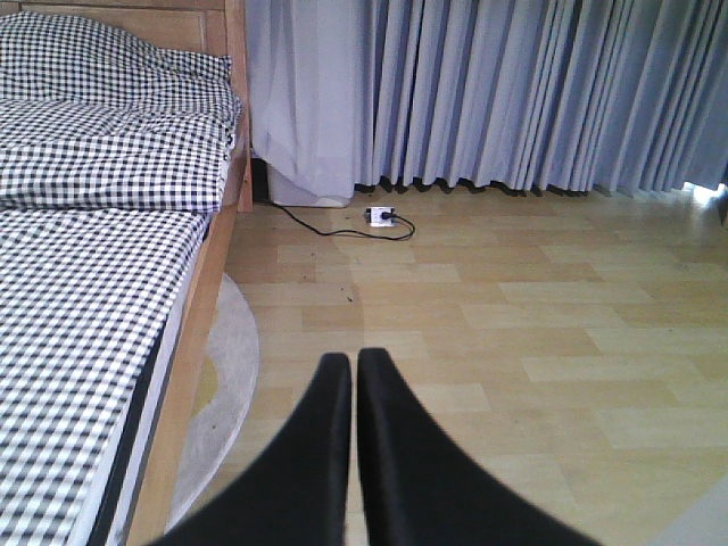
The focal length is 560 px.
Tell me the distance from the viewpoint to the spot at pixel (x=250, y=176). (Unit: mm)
~2214 millimetres
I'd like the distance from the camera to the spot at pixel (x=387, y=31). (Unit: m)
~2.158 metres
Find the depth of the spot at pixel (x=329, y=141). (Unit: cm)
~219.9 centimetres
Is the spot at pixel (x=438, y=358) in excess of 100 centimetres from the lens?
yes
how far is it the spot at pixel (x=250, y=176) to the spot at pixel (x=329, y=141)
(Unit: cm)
~33.8 centimetres
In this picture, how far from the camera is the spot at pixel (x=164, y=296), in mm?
~928 millimetres
